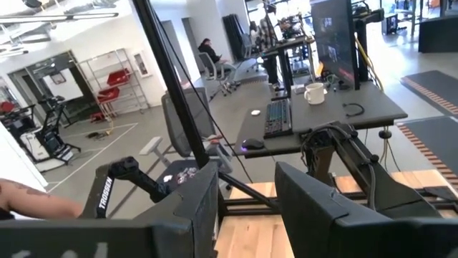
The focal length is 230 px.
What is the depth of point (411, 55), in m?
4.512
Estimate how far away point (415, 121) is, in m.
2.635
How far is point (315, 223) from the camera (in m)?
0.070
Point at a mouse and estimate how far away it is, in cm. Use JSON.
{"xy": [252, 143], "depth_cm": 121.6}
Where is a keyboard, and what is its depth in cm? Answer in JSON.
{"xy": [279, 127], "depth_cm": 124.5}
